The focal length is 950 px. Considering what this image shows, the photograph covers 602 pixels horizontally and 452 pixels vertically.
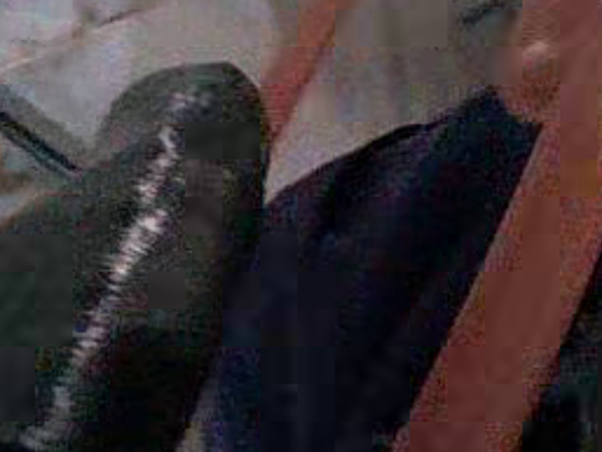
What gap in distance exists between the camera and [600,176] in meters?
0.084

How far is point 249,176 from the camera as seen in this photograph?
0.083m

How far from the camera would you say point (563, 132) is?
0.086 meters

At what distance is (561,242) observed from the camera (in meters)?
0.081

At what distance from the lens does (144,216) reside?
0.067 m

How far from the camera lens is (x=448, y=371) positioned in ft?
0.256

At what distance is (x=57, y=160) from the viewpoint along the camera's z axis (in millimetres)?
796

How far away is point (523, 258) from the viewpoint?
8.1 centimetres

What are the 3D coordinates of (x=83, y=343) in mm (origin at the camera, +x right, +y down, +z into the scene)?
(-13, 7, 59)

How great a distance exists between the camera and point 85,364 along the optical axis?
58mm
